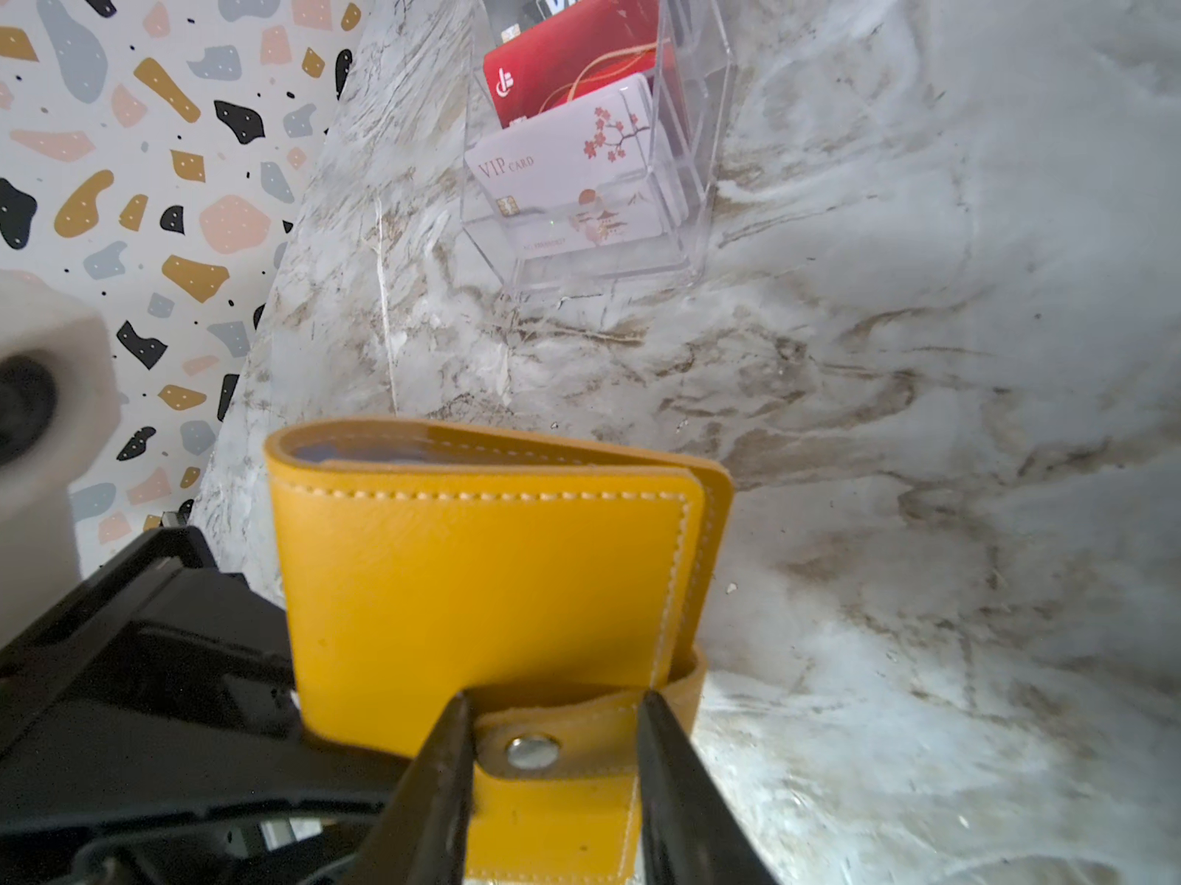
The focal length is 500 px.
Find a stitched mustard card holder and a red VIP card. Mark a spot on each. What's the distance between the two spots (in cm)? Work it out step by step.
Stitched mustard card holder: at (500, 563), depth ~ 7.8 cm
Red VIP card: at (593, 44), depth ~ 18.8 cm
Gap across the image ~ 15.9 cm
Depth gap = 18.8 - 7.8 = 11.0 cm
Straight-line distance = sqrt(gap across the image**2 + depth gap**2) = sqrt(15.9**2 + 11.0**2) = 19.3 cm
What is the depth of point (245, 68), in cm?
47.7
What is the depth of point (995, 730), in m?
0.125
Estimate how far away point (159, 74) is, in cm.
44.2
